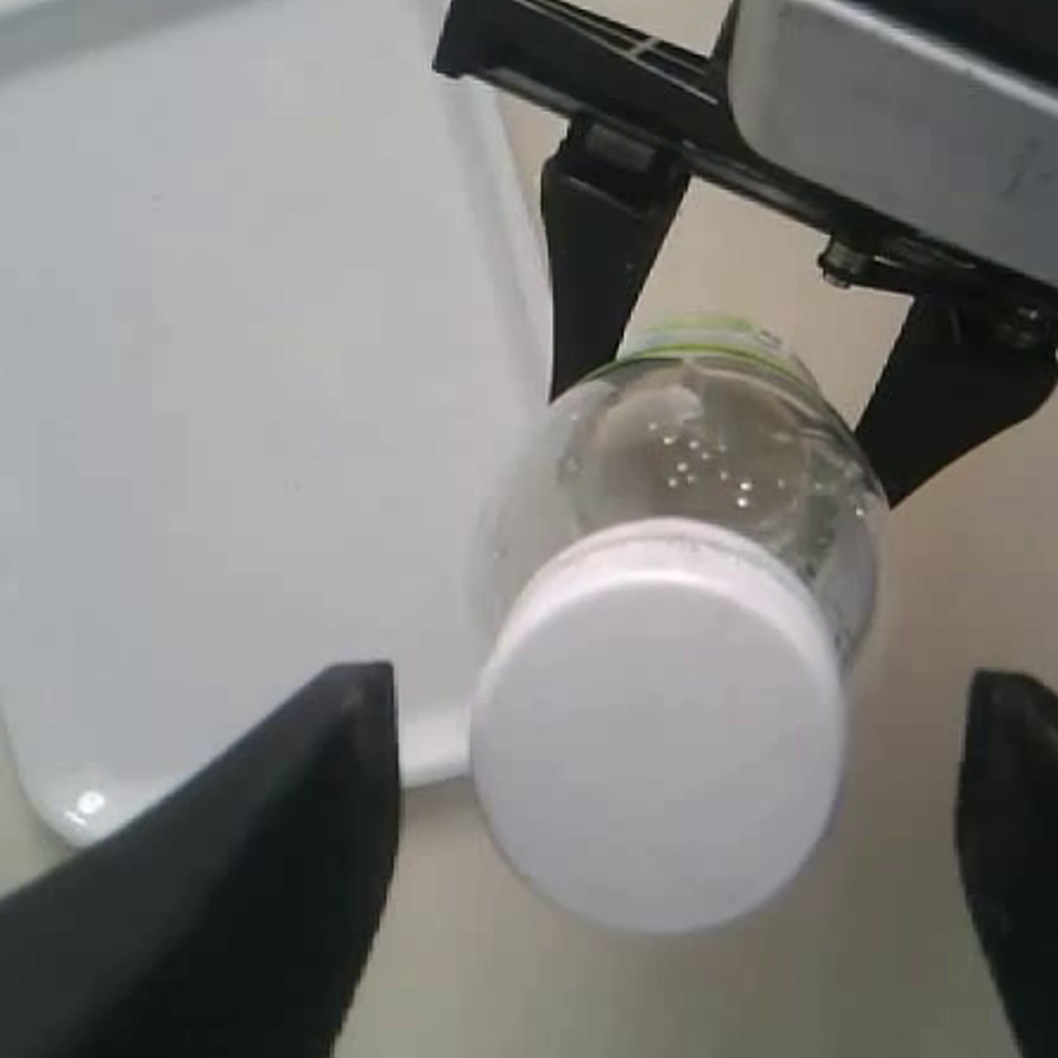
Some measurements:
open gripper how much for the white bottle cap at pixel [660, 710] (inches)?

1.5 in

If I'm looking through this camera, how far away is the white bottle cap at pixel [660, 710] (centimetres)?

11.7 cm

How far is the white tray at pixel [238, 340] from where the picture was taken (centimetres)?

36.5 cm

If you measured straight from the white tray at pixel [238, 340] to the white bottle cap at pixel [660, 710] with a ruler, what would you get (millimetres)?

288 mm

